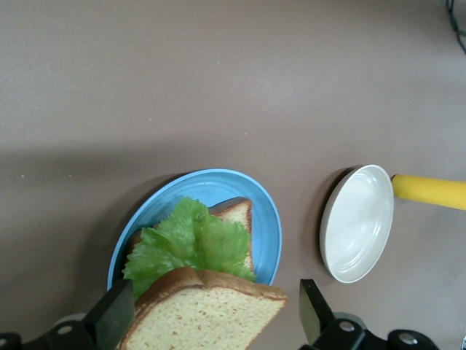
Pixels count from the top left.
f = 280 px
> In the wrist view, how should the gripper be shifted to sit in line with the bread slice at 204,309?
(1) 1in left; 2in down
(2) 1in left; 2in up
1
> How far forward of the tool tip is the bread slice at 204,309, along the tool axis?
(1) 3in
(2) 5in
1
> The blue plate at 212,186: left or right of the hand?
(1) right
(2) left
2
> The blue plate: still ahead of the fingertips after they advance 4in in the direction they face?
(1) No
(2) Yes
2
